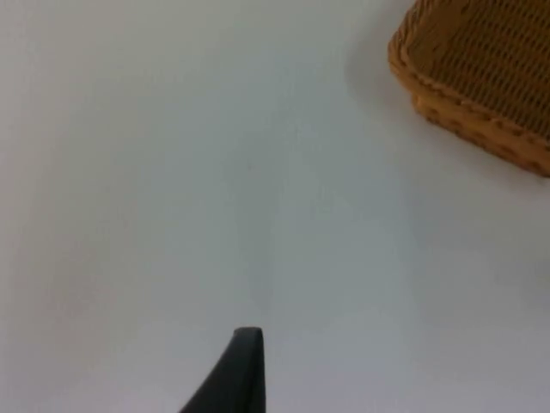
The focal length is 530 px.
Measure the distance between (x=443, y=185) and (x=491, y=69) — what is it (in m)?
0.112

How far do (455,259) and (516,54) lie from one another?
18.9 cm

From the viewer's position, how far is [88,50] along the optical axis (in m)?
0.445

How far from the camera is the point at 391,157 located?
0.424 meters

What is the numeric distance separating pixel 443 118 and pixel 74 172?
11.39 inches

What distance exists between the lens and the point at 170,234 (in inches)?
15.58

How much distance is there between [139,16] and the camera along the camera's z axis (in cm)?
45.8

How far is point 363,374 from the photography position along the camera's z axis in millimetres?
369

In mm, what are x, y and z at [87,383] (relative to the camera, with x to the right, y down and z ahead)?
(-129, 113, 359)

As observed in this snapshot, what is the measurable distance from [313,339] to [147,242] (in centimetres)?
14.1

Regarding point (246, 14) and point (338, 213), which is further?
point (246, 14)

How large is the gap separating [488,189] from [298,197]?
0.150 metres

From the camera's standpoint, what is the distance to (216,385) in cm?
11.8

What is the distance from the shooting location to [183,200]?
1.328 feet

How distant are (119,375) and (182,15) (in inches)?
11.81

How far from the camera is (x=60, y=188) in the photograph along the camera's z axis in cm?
40.4

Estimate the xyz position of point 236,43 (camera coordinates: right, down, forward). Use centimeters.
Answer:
(-3.6, -14.8, 45.4)

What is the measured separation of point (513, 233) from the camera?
1.339ft

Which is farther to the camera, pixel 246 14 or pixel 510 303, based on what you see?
pixel 246 14

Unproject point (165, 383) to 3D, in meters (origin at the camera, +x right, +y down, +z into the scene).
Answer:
(-0.077, 0.114, 0.361)

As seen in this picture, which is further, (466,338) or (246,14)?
(246,14)
